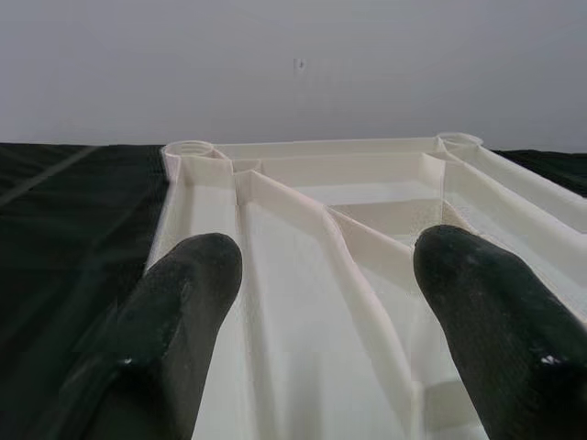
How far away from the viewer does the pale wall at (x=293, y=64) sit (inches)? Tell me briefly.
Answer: The pale wall at (x=293, y=64) is at a depth of 19.8 in.
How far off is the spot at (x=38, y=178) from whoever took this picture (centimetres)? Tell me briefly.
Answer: The distance between the lens and the spot at (x=38, y=178) is 39.9 cm.
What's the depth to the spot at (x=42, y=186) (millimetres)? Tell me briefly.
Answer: The spot at (x=42, y=186) has a depth from the camera of 379 mm.
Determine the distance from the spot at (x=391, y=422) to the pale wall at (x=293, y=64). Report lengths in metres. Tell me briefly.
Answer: As the crow flies, the spot at (x=391, y=422) to the pale wall at (x=293, y=64) is 0.454 m.
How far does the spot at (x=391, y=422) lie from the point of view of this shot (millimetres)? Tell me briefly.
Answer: The estimated depth of the spot at (x=391, y=422) from the camera is 159 mm.
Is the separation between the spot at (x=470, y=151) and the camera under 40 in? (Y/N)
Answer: Y
